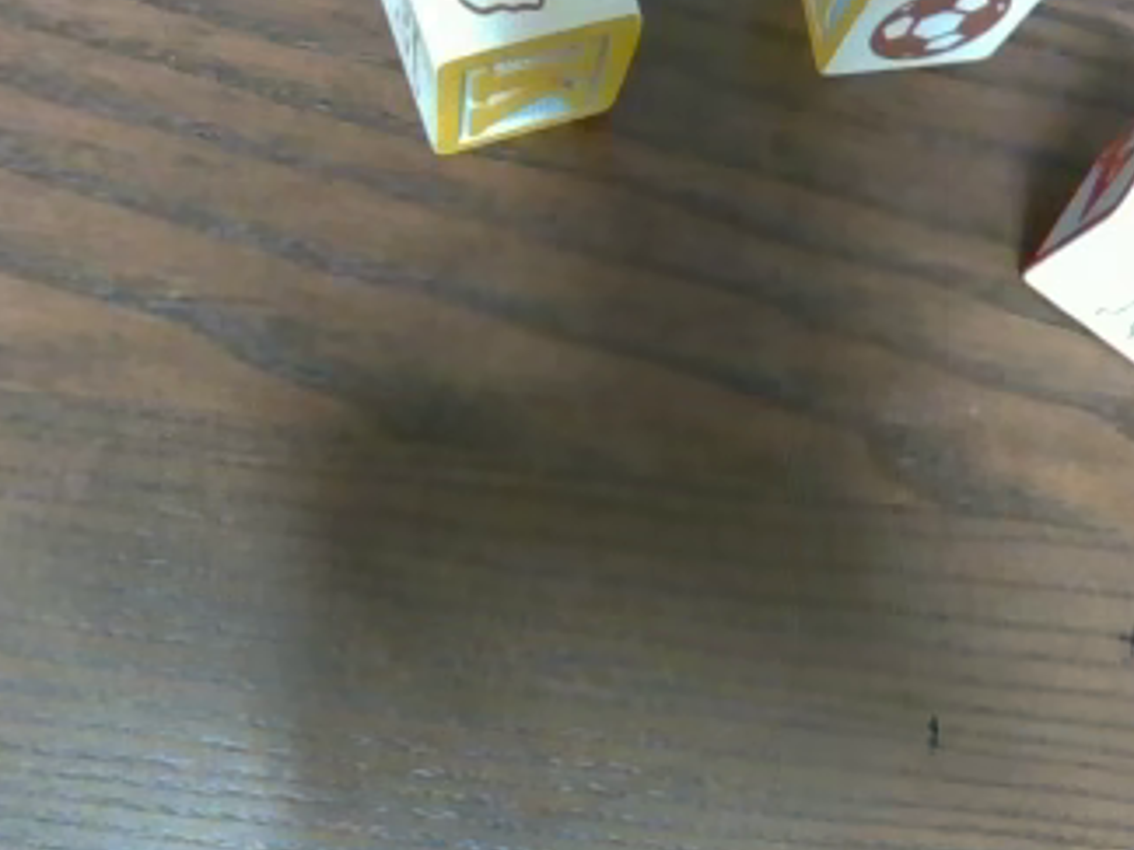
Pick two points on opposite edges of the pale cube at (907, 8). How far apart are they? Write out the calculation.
Actual span ≈ 3.4 cm
Edges: (806, 8), (1030, 8)
Span in pixels = 1030 - 806 = 224 px
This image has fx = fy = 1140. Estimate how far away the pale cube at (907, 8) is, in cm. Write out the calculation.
Depth = focal length · actual span / span in pixels = 1140 · 3.4 / 224 = 17.3 cm
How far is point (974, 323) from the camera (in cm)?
18.8
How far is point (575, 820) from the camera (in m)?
0.174
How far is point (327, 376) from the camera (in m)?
0.175
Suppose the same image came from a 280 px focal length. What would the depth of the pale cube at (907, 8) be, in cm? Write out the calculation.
Depth = focal length · actual span / span in pixels = 280 · 3.4 / 224 = 4.2 cm
